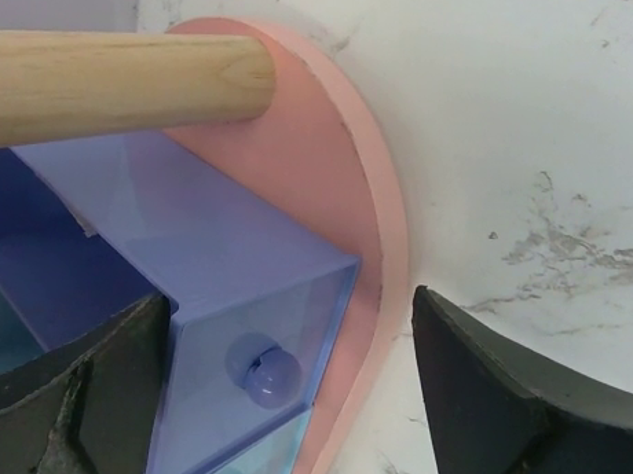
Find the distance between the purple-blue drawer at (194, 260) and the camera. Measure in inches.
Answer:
6in
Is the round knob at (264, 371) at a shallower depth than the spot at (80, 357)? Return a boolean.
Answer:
false
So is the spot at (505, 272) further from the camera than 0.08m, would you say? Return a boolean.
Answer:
true
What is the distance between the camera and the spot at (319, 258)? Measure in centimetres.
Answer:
18cm
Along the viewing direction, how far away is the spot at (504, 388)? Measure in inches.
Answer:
3in
